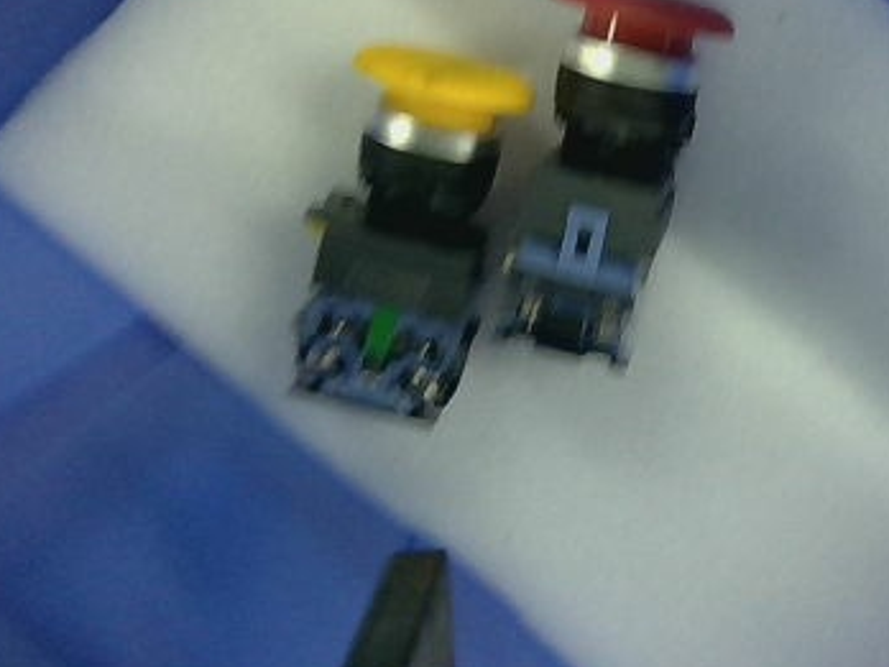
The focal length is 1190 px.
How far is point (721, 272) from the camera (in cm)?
27.8
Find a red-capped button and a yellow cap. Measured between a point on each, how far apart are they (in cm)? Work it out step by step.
Red-capped button: at (645, 19), depth ~ 24.0 cm
Yellow cap: at (450, 93), depth ~ 23.6 cm
Difference in the image plane ~ 4.2 cm
Depth difference = 24.0 - 23.6 = 0.4 cm
Straight-line distance = sqrt(difference in the image plane**2 + depth difference**2) = sqrt(4.2**2 + 0.4**2) = 4.2 cm
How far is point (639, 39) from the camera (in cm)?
24.3
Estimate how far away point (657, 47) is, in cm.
24.3
